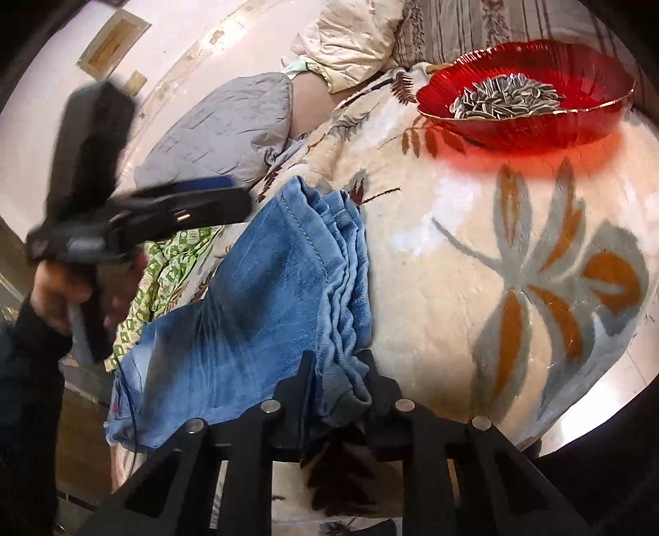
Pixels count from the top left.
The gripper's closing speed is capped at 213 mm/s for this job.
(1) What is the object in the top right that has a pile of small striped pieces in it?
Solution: A red bowl
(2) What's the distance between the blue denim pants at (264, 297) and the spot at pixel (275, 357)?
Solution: 4.3 cm
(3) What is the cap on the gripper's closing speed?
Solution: 213 mm/s
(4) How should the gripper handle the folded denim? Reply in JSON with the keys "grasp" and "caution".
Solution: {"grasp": "pinch the folded layers together between the jaws", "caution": "lift slowly so the folds do not come apart"}
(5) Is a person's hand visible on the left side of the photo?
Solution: Yes, it is
